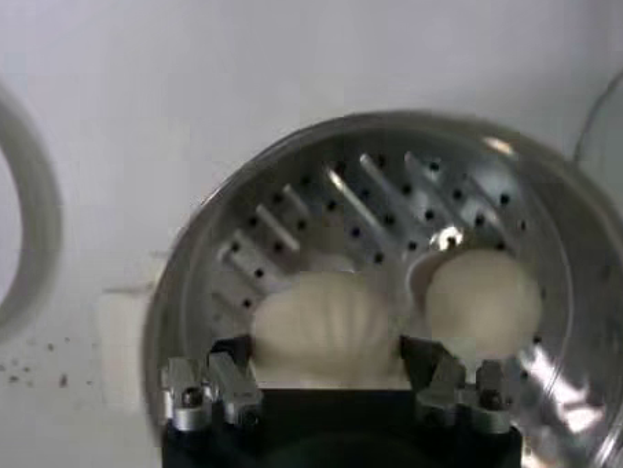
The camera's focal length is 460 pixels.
Q: what depth is pixel column 268, row 84 at
(in cm) Use a full sentence.
A: The distance from the camera to pixel column 268, row 84 is 43.7 cm.
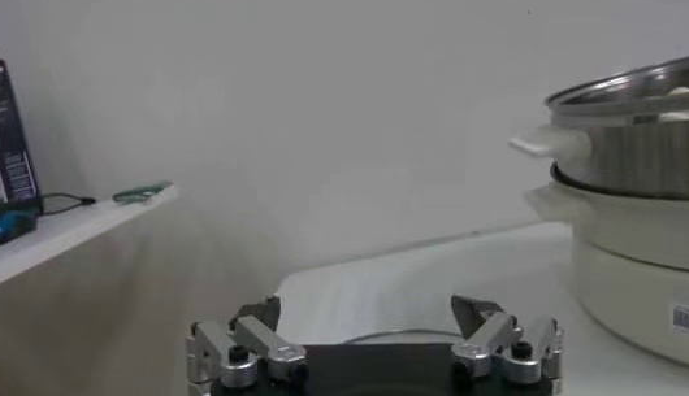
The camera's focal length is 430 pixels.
Q: what depth is pixel column 94, row 246 at
(in cm) Use a full sentence.
A: The distance from the camera to pixel column 94, row 246 is 82.0 cm.
